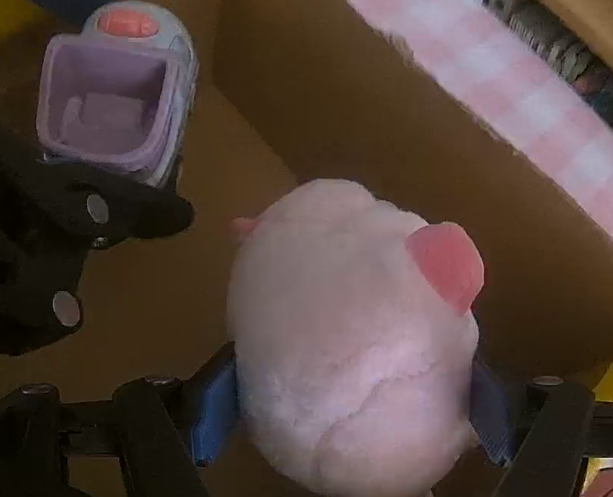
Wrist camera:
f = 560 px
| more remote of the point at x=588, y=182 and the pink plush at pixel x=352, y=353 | point at x=588, y=182 |
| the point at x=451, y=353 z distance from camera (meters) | 0.113 |
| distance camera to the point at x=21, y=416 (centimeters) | 8.1 |
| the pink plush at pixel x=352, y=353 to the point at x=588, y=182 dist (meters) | 0.286 |
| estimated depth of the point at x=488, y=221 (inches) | 7.5 |
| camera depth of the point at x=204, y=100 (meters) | 0.299 |
